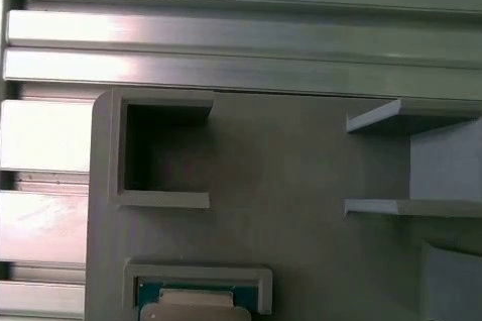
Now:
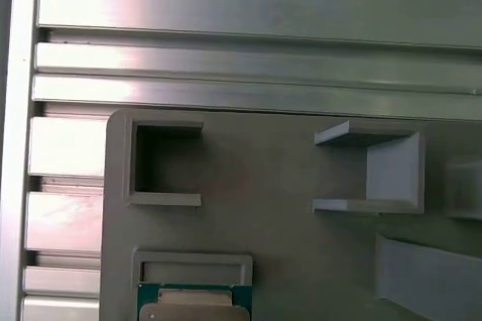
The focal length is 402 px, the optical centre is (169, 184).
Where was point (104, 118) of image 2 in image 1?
[90, 101]
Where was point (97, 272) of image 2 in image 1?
[81, 287]
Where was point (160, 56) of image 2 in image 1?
[158, 26]
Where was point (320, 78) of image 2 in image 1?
[351, 52]
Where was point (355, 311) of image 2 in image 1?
out of view
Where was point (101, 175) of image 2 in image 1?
[86, 169]
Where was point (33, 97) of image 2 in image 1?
[5, 76]
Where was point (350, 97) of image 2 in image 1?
[388, 75]
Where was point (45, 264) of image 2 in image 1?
[19, 278]
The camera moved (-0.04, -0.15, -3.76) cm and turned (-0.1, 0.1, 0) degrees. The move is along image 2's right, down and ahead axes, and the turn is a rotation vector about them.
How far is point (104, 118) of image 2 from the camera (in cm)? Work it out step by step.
Match in image 1: (90, 101)
Lens distortion: small
Without the rotation = (90, 101) rotated by (0.1, -0.1, 0) degrees = (89, 100)
Shift in y = 100 - 118 = -18 px
Pixels from centre = 100 - 184 = -84 px
Depth = (focal length × move down - pixels from centre × move ahead) / shift = (402 × (-0.15) - (-84) × (-3.76)) / (-18) = (-60.3 - 315.84) / (-18) = -376.14 / (-18) = 20.9 cm
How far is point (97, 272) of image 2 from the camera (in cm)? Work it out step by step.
Match in image 1: (81, 287)
Lens distortion: small
Without the rotation = (81, 287) rotated by (0.1, -0.1, 0) degrees = (80, 286)
Shift in x = 80 - 97 = -17 px
Pixels from centre = 80 - 169 = -89 px
Depth = (focal length × move right - pixels from centre × move ahead) / shift = (402 × (-0.04) - (-89) × (-3.76)) / (-17) = (-16.08 - 334.64) / (-17) = -350.72 / (-17) = 20.6 cm
